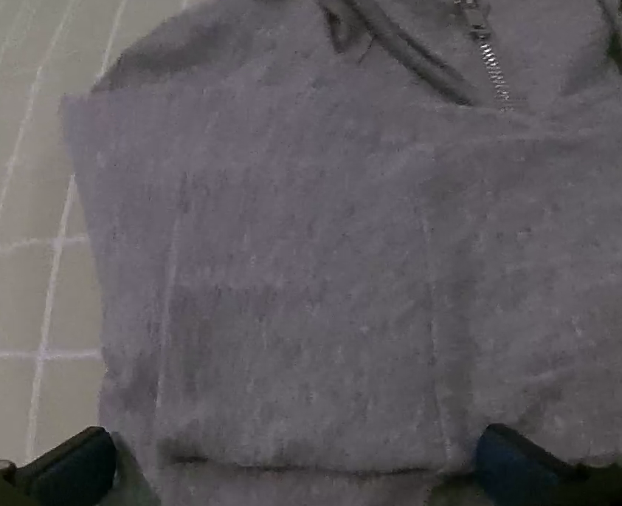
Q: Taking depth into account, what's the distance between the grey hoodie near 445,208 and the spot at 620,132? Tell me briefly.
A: 7.7cm or so.
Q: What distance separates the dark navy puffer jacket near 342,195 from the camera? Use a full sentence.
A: I'd need a view that shows the dark navy puffer jacket, and this one doesn't.
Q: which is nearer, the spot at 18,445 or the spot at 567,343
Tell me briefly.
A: The spot at 567,343, I think.
